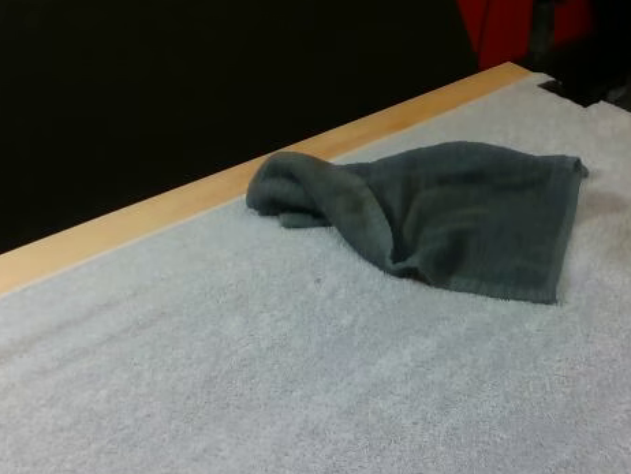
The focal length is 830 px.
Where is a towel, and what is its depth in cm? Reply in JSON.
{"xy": [463, 216], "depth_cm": 69.0}
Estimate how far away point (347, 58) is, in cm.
114.1
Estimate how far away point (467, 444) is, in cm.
50.3
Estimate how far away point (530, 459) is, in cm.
49.3
